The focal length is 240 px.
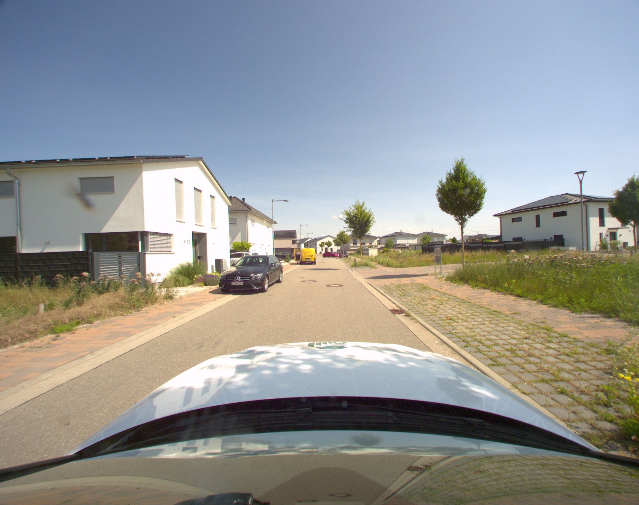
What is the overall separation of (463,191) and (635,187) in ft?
49.9

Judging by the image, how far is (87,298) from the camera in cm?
631

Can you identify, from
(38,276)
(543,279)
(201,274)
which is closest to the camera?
(543,279)

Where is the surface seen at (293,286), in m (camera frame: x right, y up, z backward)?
(-1.33, -1.56, -10.64)

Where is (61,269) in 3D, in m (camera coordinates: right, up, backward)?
(-9.03, -0.62, -8.23)

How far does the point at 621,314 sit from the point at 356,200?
56.5ft

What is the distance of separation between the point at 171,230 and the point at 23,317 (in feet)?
25.2

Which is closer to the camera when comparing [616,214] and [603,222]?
[616,214]

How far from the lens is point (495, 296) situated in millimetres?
6858

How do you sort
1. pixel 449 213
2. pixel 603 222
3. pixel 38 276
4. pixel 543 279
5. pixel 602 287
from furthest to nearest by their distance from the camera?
pixel 603 222 → pixel 449 213 → pixel 38 276 → pixel 543 279 → pixel 602 287

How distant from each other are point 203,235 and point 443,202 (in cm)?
1505

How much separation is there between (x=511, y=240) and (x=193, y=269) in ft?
143

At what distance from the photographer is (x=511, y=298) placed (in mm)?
6395

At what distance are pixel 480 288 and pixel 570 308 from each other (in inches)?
123

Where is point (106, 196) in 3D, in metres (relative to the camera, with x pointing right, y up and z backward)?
(-9.68, 2.38, -10.65)

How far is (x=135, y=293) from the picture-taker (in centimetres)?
674

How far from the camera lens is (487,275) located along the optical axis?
8.59m

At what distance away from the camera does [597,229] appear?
93.5 feet

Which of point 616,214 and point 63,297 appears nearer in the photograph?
point 63,297

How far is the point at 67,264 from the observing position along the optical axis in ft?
26.9

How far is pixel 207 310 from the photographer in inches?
252

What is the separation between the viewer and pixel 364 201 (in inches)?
834

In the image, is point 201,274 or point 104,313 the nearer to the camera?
point 104,313
